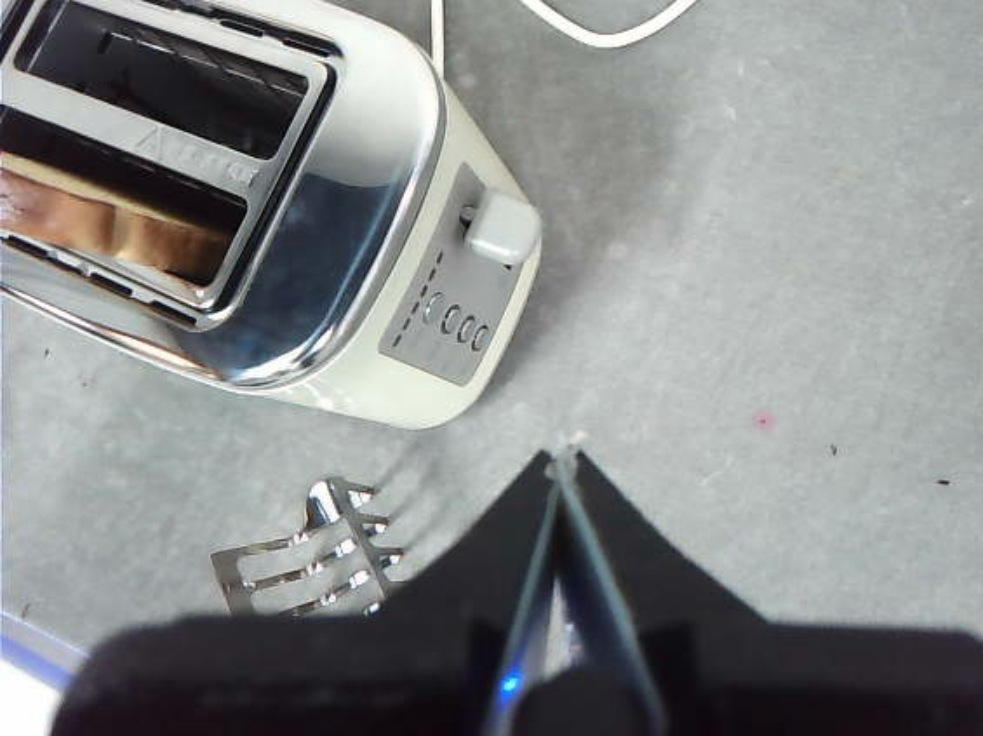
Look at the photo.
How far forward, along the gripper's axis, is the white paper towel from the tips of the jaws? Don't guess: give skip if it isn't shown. skip
